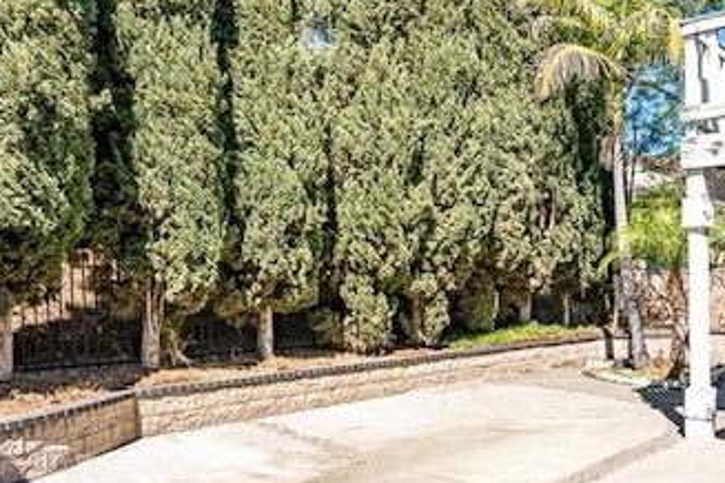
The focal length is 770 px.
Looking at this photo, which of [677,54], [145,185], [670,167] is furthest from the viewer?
[670,167]

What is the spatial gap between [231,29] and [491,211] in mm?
4657

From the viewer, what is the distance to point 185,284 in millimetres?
8390

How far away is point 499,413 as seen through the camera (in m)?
8.99

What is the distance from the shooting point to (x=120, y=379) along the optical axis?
815cm

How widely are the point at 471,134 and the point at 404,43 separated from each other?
1.71 meters

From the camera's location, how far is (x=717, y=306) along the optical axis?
49.1 ft

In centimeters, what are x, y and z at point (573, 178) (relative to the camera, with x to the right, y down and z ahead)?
(356, -107, 1265)

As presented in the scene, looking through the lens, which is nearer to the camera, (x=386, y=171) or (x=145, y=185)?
(x=145, y=185)

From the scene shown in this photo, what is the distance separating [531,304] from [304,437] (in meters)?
6.64

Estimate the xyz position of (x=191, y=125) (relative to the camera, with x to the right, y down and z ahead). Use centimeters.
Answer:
(-182, -126, 835)

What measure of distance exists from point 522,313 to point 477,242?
2.48 metres

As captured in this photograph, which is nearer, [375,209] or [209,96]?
[209,96]

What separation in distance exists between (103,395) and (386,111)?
5.18 metres

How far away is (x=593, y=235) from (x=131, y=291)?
7991 mm

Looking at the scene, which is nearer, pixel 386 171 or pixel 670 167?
pixel 386 171

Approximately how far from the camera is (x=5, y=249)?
693 centimetres

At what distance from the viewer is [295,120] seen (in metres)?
9.47

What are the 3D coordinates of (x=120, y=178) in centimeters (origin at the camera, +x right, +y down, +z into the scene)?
(-246, -66, 807)

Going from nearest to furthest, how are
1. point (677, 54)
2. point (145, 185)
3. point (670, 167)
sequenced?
1. point (145, 185)
2. point (677, 54)
3. point (670, 167)

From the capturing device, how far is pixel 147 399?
7.74 m

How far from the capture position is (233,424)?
842 cm

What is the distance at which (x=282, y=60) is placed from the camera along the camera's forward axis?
369 inches
